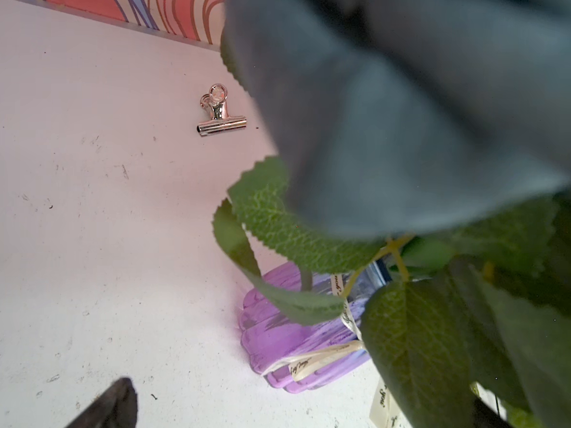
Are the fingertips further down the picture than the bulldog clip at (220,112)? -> Yes
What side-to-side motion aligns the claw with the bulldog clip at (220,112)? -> 7.8 centimetres to the left
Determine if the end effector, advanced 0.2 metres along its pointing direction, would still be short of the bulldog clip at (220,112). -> Yes
